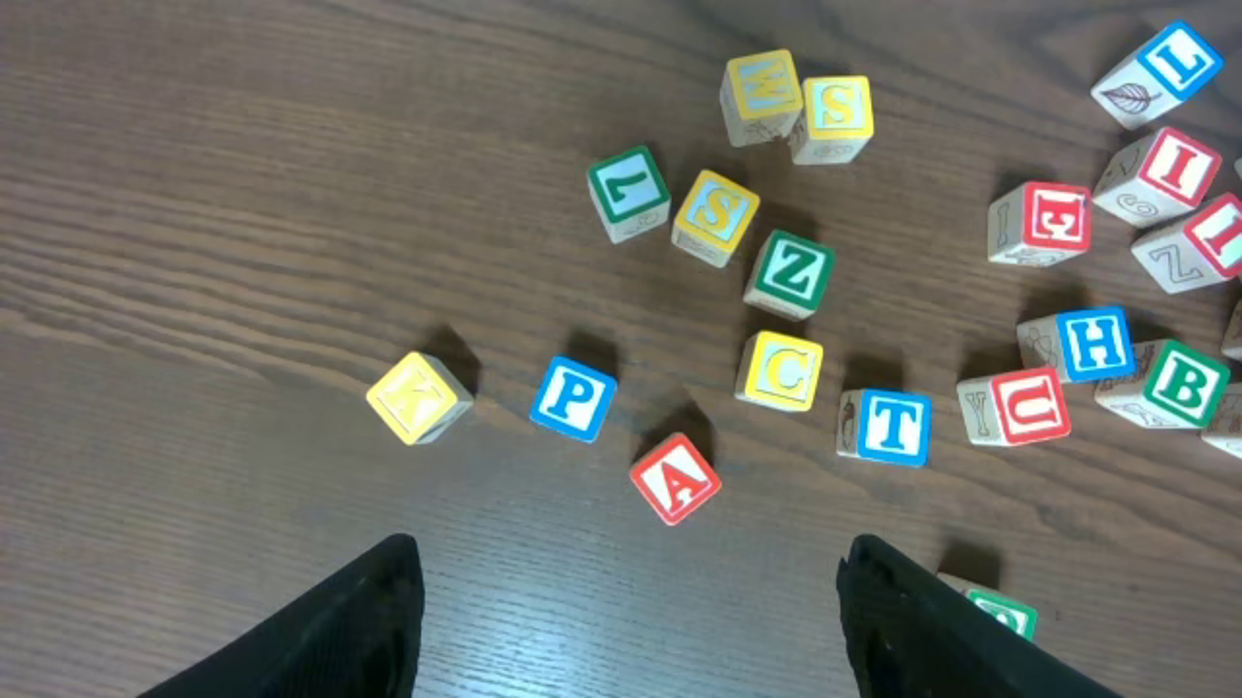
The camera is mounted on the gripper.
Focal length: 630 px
the yellow block located at <412, 396> physical width (centimeters): 3.0
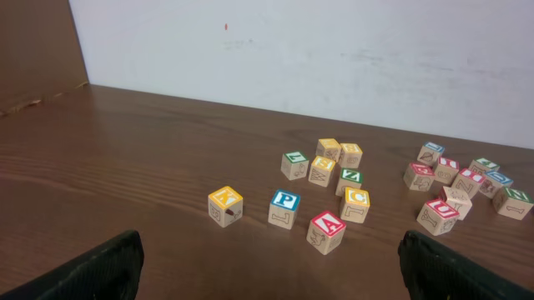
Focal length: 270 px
the cube located at <327, 226> physical width (centimeters): 3.9
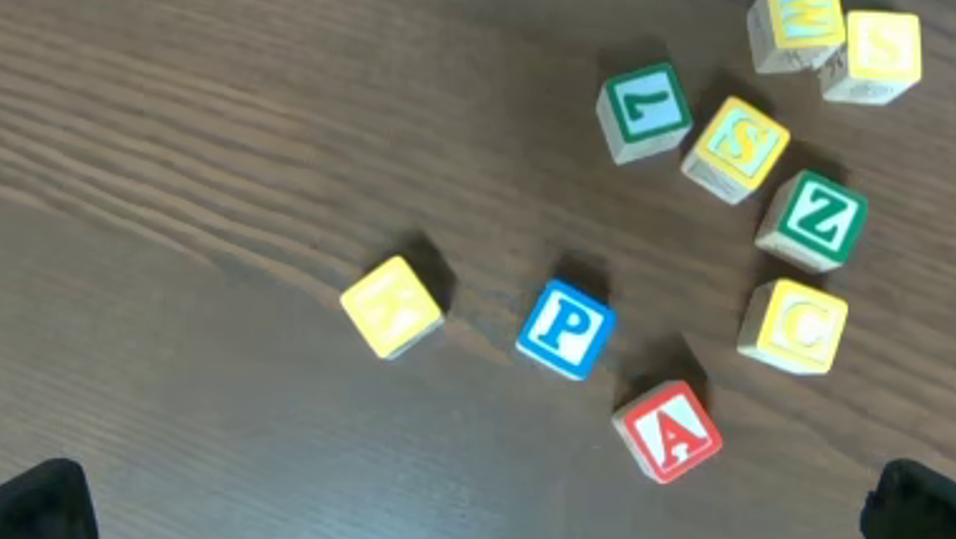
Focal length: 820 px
the yellow cube located at <391, 306> physical width (centimeters): 3.0
